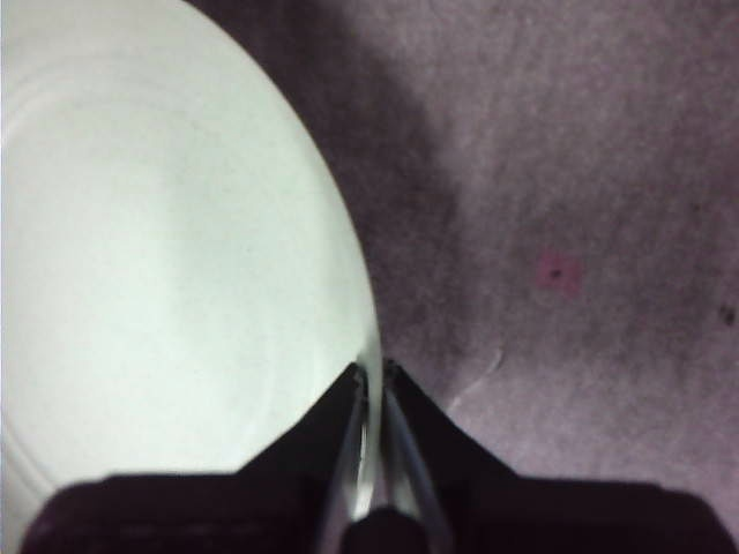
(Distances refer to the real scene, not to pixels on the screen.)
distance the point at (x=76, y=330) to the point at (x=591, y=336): 16.2 centimetres
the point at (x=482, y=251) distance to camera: 13.6 centimetres
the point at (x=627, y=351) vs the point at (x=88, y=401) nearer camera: the point at (x=627, y=351)
